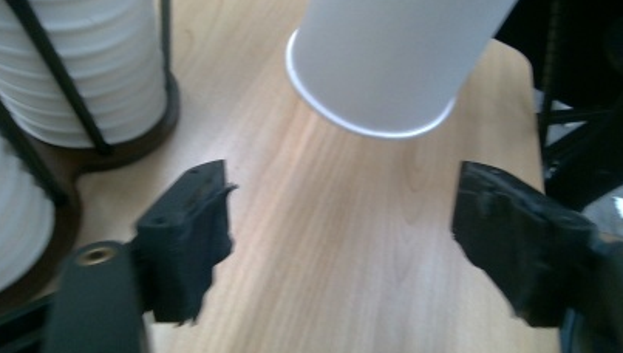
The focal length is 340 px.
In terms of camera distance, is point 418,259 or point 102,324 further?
point 418,259

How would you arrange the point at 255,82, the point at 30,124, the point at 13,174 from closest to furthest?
the point at 13,174, the point at 30,124, the point at 255,82

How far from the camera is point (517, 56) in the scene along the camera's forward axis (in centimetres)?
41.7

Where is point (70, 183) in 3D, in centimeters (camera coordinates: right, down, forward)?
(-13.7, 0.4, 18.8)

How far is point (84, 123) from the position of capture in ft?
0.57

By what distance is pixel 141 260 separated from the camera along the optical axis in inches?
2.63

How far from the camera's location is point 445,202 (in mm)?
272

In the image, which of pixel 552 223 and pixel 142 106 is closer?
pixel 552 223

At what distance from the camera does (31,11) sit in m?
0.12

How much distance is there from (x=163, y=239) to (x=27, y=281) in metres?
0.15

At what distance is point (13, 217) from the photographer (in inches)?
5.56

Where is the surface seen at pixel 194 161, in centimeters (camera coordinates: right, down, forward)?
(-8.0, -1.0, 22.7)

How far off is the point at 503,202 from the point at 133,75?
0.593 feet

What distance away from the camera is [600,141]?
380 millimetres

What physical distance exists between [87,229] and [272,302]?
0.11m

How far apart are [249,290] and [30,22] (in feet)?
0.52

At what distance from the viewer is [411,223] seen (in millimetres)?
253

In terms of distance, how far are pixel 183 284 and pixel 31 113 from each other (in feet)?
0.55

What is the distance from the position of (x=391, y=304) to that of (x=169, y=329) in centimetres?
13.4

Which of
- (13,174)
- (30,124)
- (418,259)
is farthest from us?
(418,259)

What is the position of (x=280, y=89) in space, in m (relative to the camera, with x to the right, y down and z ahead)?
(-0.026, -0.073, 0.282)

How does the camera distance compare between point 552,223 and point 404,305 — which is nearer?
point 552,223

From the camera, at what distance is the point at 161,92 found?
8.41 inches
